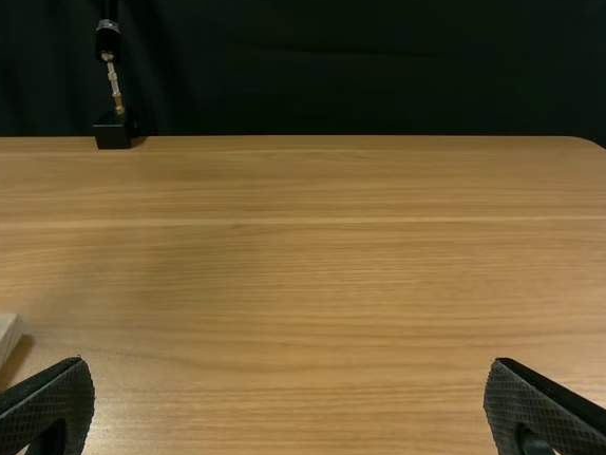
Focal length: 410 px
does point (359, 176) exceed 0.81m in distance from the camera
=> no
Tell which is farther away: point (447, 418) or point (50, 316).
=> point (50, 316)
camera to point (57, 128) distance pls
=> approximately 0.697m
How far off is point (359, 176) from point (140, 272)?
=> approximately 0.278m
For the log: distance between point (50, 316) and point (57, 128)?
=> approximately 0.522m
More than 0.24m between the camera and point (555, 325)?
=> yes
